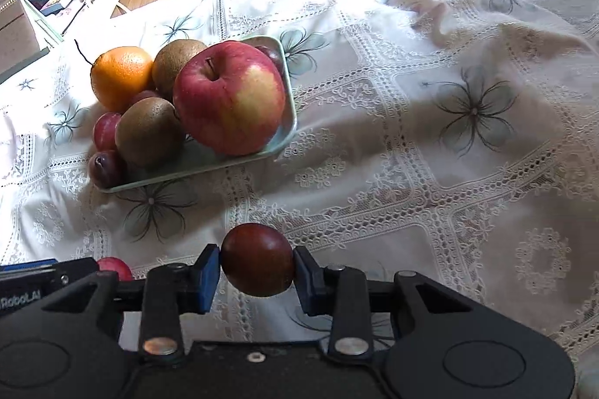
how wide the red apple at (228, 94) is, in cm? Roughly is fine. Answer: 8
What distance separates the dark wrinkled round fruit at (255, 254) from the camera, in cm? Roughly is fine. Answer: 13
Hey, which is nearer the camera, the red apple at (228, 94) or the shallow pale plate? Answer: red apple
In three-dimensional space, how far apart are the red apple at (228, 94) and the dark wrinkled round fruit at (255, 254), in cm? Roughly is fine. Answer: 10
